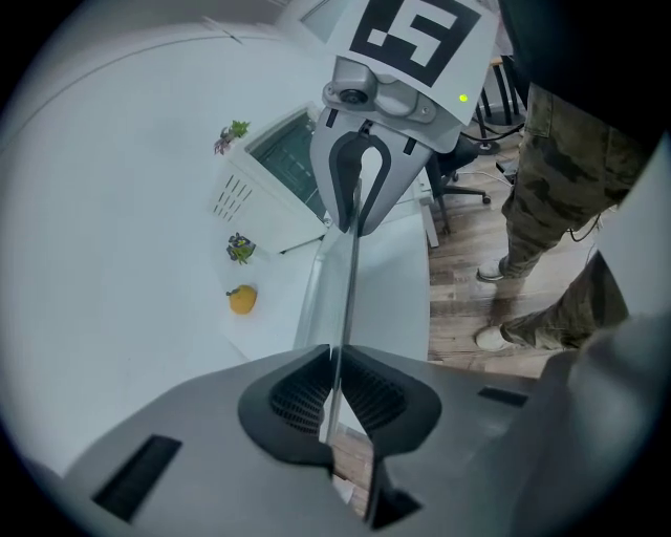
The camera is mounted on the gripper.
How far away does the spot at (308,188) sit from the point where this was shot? I'd say 60.2 centimetres.
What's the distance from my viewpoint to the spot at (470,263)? Looks like 77.0 centimetres.
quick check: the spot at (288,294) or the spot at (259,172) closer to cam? I'd say the spot at (259,172).
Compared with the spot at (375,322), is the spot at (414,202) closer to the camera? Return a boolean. false
